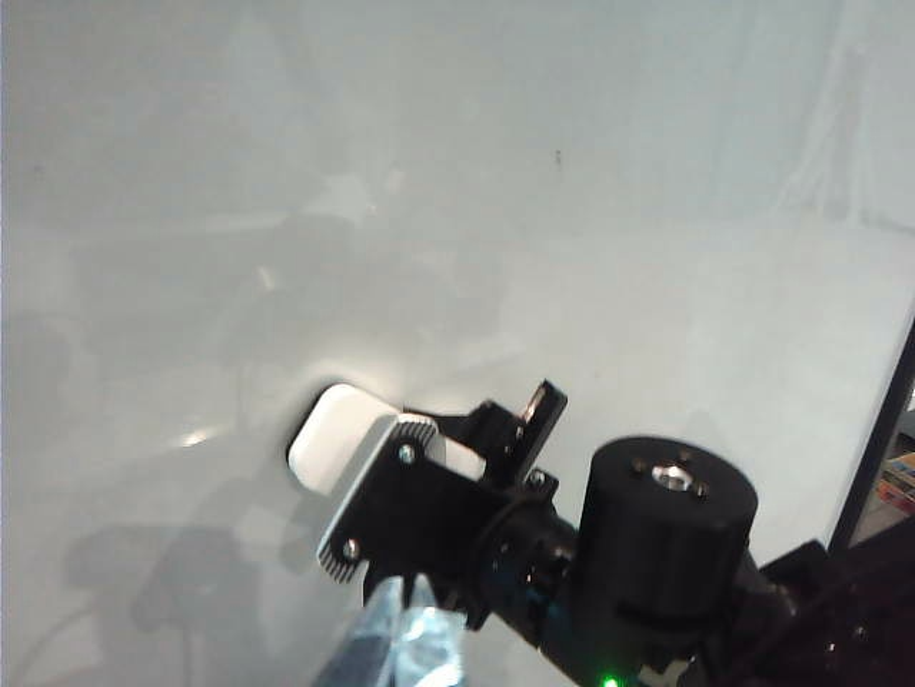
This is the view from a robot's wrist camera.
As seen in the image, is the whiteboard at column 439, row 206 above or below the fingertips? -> above
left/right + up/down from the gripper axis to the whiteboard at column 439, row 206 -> left 0.010 meters and down 0.029 meters
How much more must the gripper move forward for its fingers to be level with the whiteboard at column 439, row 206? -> approximately 0.291 meters
